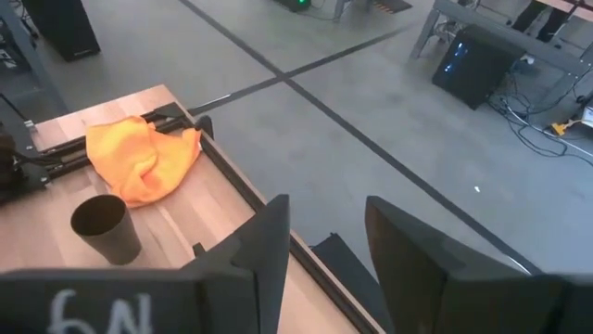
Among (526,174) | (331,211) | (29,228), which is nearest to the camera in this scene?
(29,228)

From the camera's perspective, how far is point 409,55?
295.3cm

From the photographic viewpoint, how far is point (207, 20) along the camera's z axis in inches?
113.69

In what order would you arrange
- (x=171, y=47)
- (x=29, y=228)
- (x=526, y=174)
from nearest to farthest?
1. (x=29, y=228)
2. (x=526, y=174)
3. (x=171, y=47)

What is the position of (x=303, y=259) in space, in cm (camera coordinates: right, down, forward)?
(1.3, 17.8, 57.8)

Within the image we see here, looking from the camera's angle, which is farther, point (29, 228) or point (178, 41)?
point (178, 41)

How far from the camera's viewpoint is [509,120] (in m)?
2.447

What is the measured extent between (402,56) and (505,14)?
1.301 m

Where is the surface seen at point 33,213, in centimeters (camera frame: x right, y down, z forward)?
(-51.0, 9.2, 57.7)

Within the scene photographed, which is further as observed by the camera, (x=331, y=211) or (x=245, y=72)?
(x=245, y=72)

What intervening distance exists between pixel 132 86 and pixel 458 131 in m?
2.413

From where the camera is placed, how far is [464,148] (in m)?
2.138

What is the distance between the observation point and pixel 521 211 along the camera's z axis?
1.832 meters

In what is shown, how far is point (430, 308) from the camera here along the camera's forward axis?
0.064m

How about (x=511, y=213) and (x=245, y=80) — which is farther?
(x=245, y=80)

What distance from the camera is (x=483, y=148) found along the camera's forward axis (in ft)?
7.103

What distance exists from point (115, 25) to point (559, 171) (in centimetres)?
371.2

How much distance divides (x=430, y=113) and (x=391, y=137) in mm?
507

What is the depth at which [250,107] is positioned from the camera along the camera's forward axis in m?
2.146

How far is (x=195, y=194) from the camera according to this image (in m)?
0.653

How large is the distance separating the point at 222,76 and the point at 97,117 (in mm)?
1695

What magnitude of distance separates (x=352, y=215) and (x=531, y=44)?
215.9cm

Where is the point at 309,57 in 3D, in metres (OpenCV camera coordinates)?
(0.109, -0.967, 2.683)
